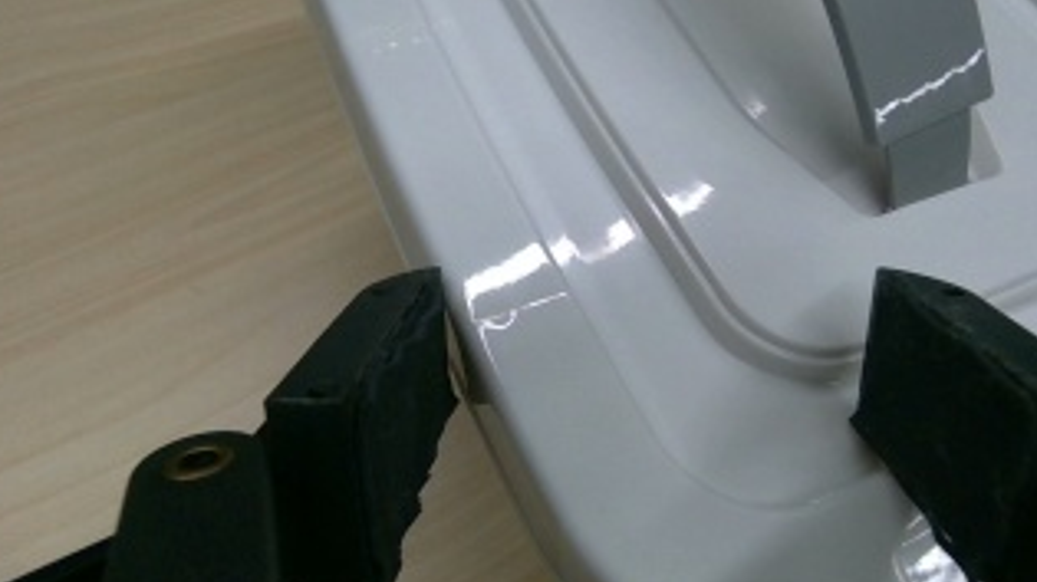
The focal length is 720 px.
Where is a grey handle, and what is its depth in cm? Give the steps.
Pixel: (903, 41)
Endpoints: (840, 50), (976, 1)
Span in the image = sqrt((976 - 840)^2 + (50 - 1)^2) = 145 px
Real span ≈ 2.6 cm
Distance = focal length * real span / span in the image = 720 * 2.6 / 145 = 12.9 cm
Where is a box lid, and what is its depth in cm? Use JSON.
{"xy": [590, 337], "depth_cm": 10.3}
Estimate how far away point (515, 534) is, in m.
0.212
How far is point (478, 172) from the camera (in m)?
0.120
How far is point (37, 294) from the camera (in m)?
0.229
